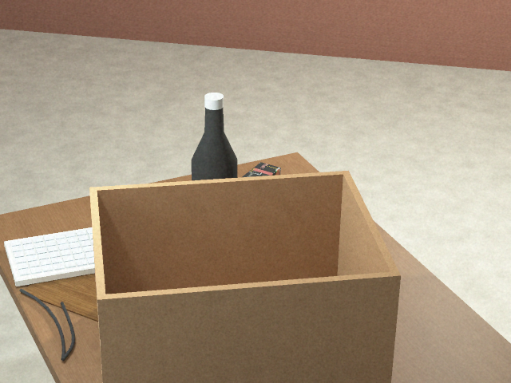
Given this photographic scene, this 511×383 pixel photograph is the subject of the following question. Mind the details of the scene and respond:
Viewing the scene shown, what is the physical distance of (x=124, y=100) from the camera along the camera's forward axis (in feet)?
13.057

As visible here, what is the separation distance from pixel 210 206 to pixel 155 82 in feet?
8.013

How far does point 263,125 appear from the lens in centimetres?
381.4

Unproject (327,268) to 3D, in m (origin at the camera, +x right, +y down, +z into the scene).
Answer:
(0.117, 0.125, 1.823)

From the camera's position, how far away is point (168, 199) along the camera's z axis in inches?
67.47

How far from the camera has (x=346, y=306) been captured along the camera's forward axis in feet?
4.935

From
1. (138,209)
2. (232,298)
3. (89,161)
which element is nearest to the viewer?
(232,298)

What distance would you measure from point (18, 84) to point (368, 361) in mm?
2792

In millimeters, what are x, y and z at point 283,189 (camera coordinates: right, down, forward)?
(44, -3, 1738)

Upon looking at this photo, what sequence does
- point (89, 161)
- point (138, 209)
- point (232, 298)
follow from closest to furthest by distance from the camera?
point (232, 298)
point (138, 209)
point (89, 161)

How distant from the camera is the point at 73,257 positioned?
1.905m

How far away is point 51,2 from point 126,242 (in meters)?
2.922

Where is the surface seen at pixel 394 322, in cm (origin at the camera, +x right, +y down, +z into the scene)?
(18.8, 17.9, 153.1)

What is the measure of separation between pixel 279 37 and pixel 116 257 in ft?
8.943

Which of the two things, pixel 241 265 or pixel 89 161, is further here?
pixel 89 161

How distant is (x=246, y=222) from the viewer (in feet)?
5.760

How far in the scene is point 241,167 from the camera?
2.232 meters

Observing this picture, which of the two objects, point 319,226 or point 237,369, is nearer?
point 237,369

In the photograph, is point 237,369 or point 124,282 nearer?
point 237,369

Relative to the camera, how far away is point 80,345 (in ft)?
5.632

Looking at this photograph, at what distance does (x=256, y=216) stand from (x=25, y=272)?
1.330 feet

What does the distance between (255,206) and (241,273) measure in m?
0.124

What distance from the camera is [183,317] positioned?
1470 mm
